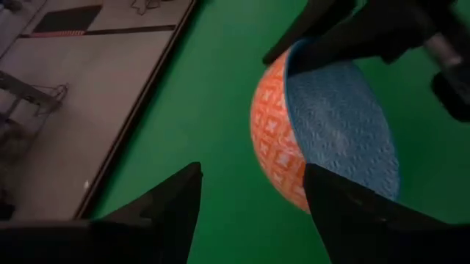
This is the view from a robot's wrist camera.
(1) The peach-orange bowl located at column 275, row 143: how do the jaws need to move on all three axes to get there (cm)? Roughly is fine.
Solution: 1 right, 1 up, 2 forward
